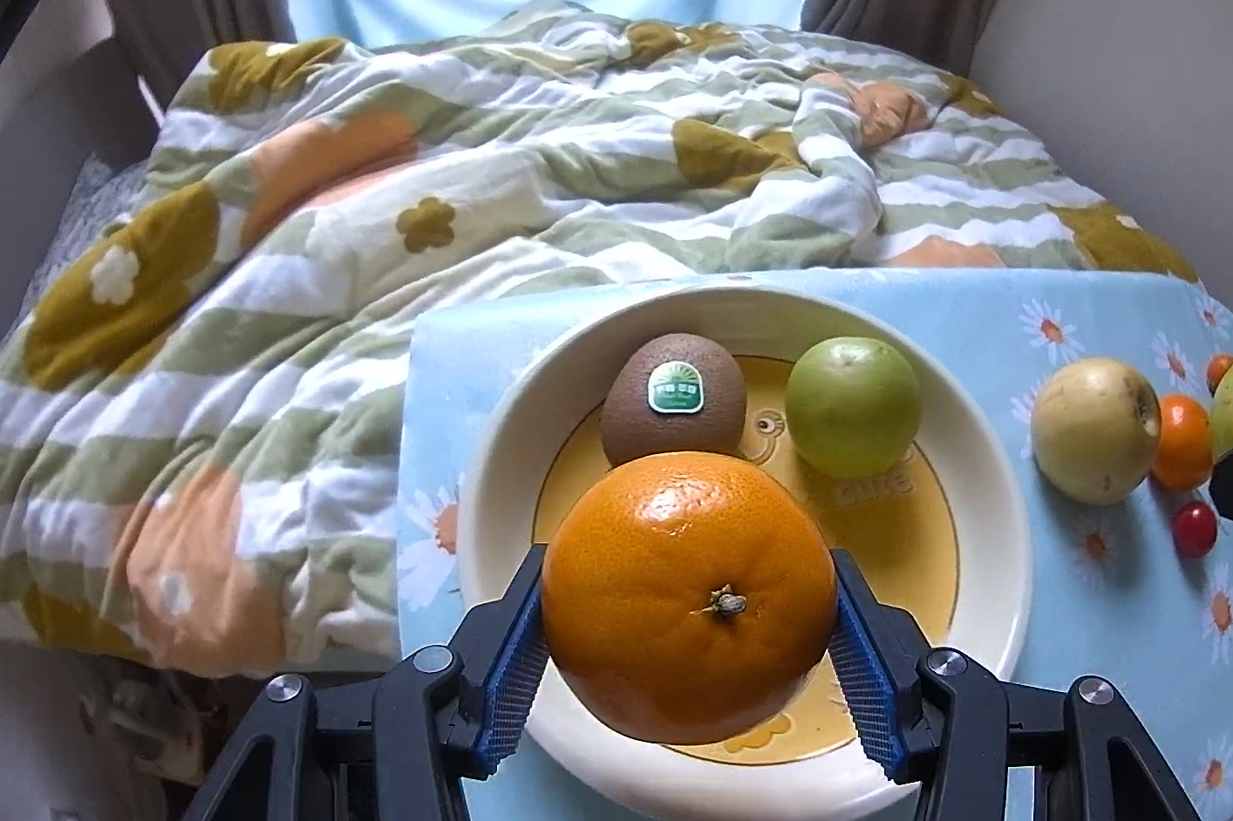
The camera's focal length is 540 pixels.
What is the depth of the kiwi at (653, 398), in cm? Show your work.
Physical span: about 4.9 cm
Edge pixels: (603, 403), (745, 389)
Apparent span = sqrt((745 - 603)^2 + (403 - 389)^2) = 143 px
Distance from the camera = focal length * physical span / apparent span = 540 * 4.9 / 143 = 18.5 cm
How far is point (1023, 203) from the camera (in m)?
0.64
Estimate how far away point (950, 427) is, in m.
0.20
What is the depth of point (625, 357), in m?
0.20
